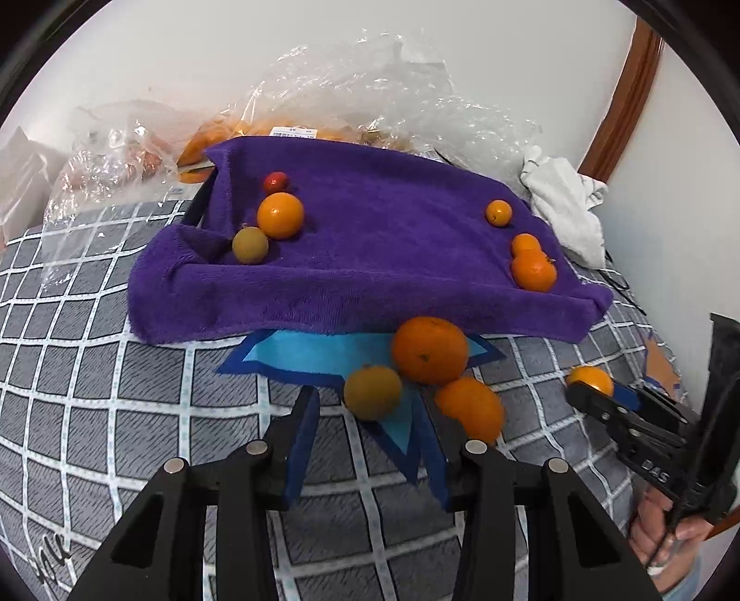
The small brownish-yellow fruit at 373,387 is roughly 3 centimeters across.
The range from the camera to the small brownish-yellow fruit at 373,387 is 13 centimeters.
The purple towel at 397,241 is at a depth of 22 centimeters.
